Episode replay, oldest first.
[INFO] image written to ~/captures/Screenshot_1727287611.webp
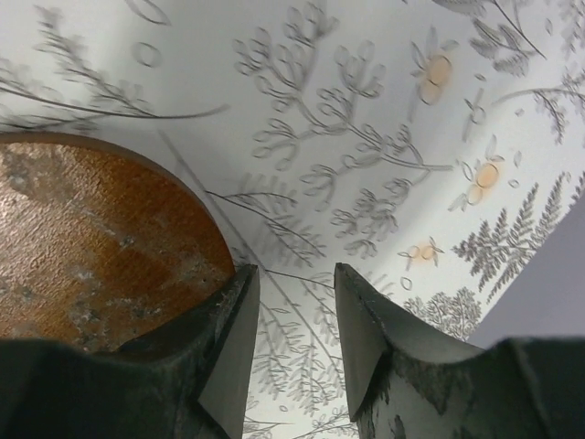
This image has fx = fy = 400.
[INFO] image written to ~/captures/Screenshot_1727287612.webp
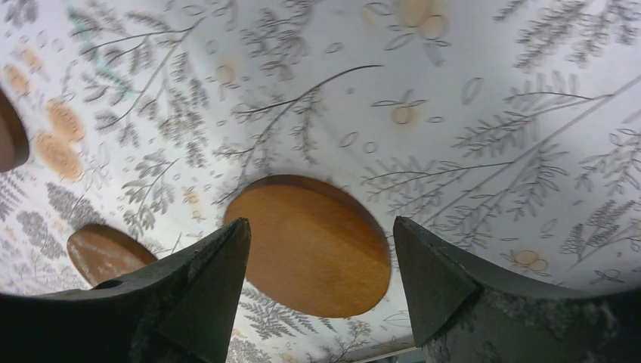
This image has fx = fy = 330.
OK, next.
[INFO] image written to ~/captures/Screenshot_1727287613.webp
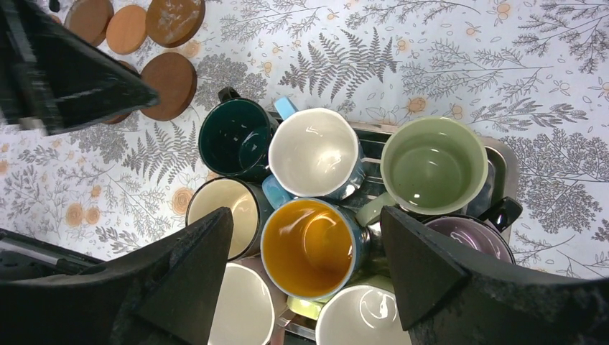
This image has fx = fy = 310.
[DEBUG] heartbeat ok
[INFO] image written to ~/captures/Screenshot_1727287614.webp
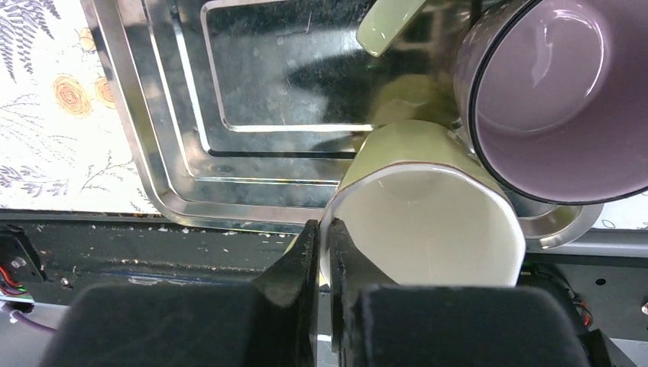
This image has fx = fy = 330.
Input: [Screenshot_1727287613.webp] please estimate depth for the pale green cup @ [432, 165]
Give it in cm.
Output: 34.6
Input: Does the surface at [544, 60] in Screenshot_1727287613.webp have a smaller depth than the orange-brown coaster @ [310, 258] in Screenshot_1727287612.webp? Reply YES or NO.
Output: NO
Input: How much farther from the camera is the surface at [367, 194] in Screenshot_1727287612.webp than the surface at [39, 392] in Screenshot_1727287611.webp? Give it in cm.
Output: 14.3
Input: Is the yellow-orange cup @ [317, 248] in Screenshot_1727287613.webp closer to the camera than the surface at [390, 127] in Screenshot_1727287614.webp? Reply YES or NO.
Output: NO
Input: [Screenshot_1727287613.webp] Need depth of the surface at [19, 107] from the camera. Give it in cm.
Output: 19.6
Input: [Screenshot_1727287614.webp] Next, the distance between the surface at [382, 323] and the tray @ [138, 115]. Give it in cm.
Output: 29.4
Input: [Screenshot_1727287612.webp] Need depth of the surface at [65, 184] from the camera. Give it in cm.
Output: 26.4
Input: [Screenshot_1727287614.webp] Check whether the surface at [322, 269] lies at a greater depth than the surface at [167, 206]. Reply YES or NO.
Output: NO
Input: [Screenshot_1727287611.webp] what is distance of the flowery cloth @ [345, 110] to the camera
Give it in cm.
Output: 13.9
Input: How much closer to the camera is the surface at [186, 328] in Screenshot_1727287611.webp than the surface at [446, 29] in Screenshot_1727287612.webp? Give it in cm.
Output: 3.8
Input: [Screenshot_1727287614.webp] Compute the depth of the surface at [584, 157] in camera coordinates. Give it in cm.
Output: 15.5
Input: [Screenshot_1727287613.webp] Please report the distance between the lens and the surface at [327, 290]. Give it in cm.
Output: 26.1
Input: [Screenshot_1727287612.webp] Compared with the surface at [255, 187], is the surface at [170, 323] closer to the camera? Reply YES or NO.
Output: YES
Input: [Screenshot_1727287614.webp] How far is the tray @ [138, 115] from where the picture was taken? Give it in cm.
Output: 26.7
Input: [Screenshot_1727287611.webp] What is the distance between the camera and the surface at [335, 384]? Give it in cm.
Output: 19.7
